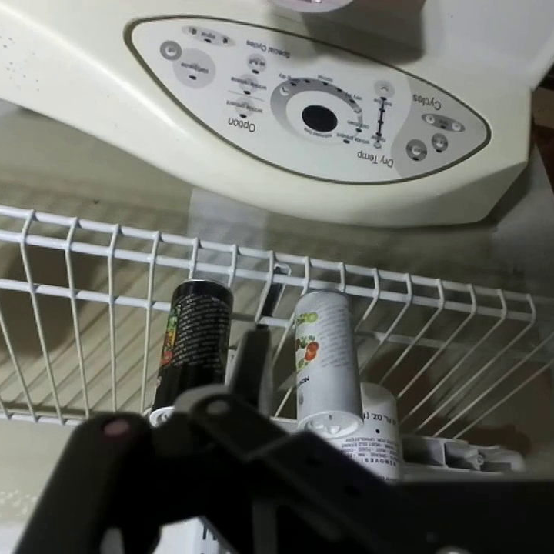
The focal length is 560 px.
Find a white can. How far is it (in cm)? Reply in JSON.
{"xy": [328, 385], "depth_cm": 33.7}
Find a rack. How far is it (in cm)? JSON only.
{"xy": [58, 310], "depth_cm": 65.8}
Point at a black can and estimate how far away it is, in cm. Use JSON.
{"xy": [198, 324], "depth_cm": 34.3}
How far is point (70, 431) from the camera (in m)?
0.58
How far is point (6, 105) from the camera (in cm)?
82.3
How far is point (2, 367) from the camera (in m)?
0.61
